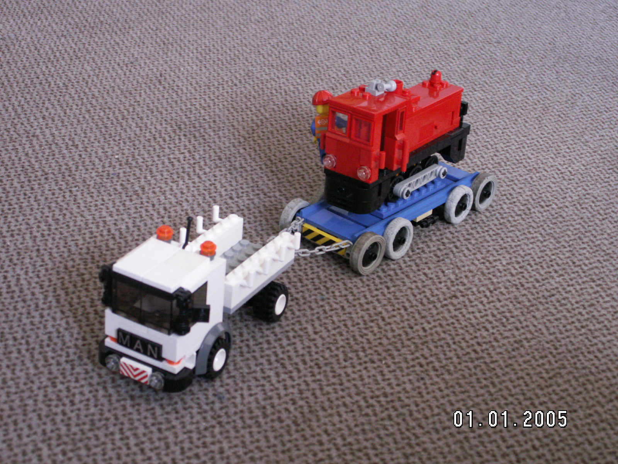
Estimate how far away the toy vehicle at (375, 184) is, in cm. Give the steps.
Opposite edges: (288, 203), (490, 203)
Physical span ≈ 12.0 cm
Span in pixels = 490 - 288 = 202 px
Focal length ≈ 1110 px
Distance from the camera = focal length × physical span / span in pixels = 1110 × 12.0 / 202 = 65.9 cm
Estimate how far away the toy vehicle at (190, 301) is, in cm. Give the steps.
Opposite edges: (101, 297), (288, 297)
Physical span ≈ 9.2 cm
Span in pixels = 288 - 101 = 187 px
Distance from the camera = focal length × physical span / span in pixels = 1110 × 9.2 / 187 = 54.6 cm
